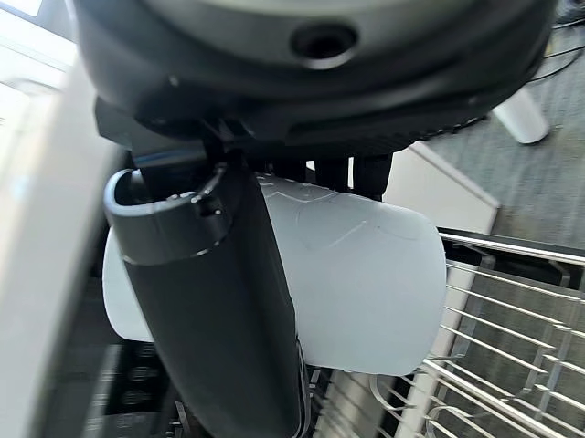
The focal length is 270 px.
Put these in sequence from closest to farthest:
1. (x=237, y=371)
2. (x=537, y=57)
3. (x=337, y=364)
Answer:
(x=537, y=57) < (x=237, y=371) < (x=337, y=364)

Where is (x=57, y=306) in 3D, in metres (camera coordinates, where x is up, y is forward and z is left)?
(-0.053, 0.186, 0.159)

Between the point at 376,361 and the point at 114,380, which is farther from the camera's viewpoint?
the point at 114,380

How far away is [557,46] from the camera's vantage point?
0.600 m

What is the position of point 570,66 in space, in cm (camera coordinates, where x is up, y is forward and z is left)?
(34.8, 57.0, -59.6)

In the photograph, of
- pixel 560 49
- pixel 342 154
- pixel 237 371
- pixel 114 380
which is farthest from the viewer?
pixel 560 49

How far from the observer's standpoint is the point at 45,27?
0.681 feet

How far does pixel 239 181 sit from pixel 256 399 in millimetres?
54

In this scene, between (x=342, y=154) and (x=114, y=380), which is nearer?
(x=342, y=154)

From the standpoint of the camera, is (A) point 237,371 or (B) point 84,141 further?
(B) point 84,141

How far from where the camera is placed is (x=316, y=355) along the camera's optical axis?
0.107 metres

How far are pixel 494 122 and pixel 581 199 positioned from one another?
0.264 metres

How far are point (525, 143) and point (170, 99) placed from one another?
0.788m

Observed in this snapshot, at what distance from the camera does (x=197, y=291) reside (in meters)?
0.056

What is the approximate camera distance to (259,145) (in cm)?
6.7

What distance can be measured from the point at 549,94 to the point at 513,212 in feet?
0.895

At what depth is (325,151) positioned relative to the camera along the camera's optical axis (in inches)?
3.12

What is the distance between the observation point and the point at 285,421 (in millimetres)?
75

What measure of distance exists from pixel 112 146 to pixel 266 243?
0.581ft

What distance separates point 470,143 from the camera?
2.290 feet

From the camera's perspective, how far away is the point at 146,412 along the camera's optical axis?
0.227 meters

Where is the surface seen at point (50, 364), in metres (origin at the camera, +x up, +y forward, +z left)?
(-0.095, 0.190, 0.168)

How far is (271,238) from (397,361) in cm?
8.0
